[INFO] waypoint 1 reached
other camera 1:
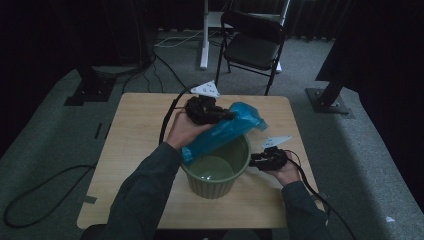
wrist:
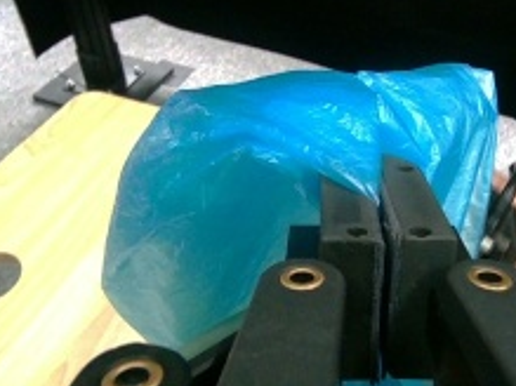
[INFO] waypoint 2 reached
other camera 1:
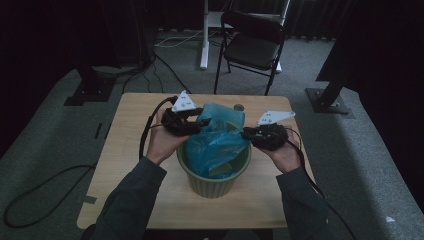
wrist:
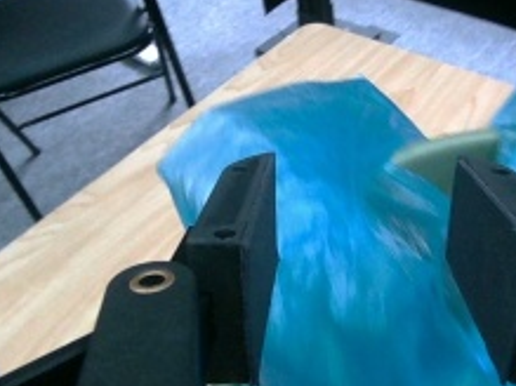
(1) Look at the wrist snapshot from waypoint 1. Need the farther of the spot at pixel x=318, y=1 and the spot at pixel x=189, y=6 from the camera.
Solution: spot at pixel x=189, y=6
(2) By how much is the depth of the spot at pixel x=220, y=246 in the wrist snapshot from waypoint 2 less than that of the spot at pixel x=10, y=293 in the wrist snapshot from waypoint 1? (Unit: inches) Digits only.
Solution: 14.2
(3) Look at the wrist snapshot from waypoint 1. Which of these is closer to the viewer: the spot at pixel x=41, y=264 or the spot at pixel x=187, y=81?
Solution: spot at pixel x=41, y=264
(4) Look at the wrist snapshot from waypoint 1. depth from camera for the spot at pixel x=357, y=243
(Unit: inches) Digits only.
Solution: 3.1
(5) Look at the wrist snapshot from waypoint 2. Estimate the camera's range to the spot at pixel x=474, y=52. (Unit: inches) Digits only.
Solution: 59.1
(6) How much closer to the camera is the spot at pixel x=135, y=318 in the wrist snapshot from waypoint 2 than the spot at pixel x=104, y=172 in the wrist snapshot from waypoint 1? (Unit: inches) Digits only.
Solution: 18.2
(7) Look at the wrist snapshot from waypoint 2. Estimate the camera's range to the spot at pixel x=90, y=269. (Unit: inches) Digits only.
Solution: 17.6
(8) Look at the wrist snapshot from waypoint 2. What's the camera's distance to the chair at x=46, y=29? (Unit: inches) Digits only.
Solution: 43.9
